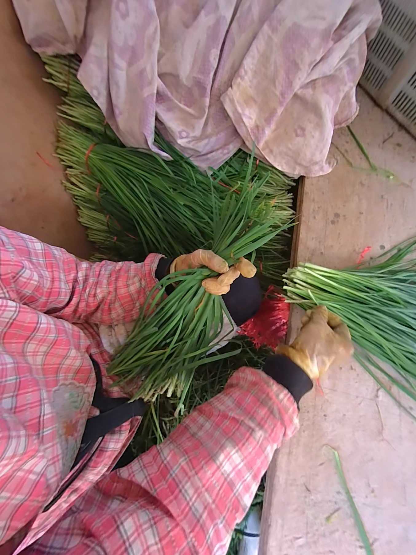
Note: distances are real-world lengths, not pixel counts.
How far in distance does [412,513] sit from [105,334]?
0.57 meters

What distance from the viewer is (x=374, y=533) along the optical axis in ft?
0.92

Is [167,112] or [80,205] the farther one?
[80,205]

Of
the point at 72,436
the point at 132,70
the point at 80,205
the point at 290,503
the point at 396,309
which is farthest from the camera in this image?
the point at 80,205

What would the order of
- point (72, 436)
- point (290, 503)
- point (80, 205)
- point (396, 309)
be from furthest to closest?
point (80, 205), point (396, 309), point (290, 503), point (72, 436)

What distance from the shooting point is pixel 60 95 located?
18.59 inches

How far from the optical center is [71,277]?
31.2 cm

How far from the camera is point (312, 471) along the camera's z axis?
0.30 m

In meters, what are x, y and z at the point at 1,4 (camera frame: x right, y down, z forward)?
(-0.379, -0.501, 0.346)

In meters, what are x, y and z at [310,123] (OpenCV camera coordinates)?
(0.220, -0.331, 0.404)

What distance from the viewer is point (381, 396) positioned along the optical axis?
13.11 inches

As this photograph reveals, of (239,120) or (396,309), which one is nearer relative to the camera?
(396,309)

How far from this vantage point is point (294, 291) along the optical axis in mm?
347

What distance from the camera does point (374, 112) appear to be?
0.56 meters

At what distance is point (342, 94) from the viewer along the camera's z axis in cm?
39.4

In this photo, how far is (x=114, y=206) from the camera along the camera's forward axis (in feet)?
1.80

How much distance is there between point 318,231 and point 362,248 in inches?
3.99

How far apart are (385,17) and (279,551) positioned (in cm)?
109.6

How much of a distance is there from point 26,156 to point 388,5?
0.93m

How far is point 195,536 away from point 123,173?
614 mm

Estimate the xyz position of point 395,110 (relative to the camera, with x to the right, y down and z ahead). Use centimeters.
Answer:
(53.3, -47.6, 53.6)

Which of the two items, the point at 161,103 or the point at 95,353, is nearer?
the point at 95,353

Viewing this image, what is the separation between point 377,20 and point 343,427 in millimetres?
772
